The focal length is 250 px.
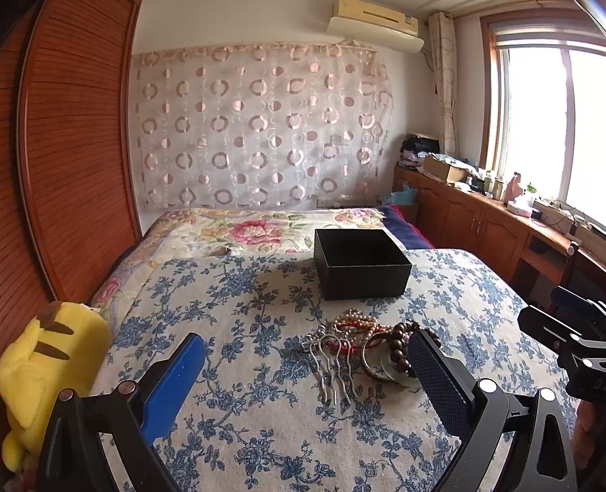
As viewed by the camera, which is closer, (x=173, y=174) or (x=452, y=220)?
(x=452, y=220)

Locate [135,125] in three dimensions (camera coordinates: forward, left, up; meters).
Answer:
(1.640, 1.449, 1.079)

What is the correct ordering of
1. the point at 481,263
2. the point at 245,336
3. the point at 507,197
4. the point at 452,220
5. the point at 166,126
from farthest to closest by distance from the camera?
the point at 166,126
the point at 452,220
the point at 507,197
the point at 481,263
the point at 245,336

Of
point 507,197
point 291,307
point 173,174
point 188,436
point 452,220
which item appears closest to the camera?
point 188,436

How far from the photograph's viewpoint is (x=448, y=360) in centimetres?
7.5

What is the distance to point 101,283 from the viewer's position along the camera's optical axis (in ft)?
2.573

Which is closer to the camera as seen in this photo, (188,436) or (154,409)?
(154,409)

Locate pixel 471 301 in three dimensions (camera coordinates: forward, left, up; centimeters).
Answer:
(34.7, -28.5, -8.9)

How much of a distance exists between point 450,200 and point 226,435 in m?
1.861

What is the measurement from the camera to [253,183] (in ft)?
6.928

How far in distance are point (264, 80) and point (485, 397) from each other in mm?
2232

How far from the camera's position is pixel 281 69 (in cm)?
170.9

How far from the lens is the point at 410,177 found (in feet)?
6.692

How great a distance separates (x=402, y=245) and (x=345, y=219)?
39.1 cm

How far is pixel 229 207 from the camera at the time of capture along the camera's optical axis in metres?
2.159

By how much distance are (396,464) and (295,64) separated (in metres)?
2.327

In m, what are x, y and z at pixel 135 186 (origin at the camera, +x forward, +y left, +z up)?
(1.872, 1.524, 0.572)

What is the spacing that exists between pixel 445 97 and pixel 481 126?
0.407 m

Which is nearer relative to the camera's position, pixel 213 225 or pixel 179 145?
pixel 213 225

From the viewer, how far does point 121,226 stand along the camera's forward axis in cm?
99.8

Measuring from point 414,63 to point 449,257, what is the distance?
2.381 meters

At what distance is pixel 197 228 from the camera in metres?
1.251

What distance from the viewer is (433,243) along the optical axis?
1.787m
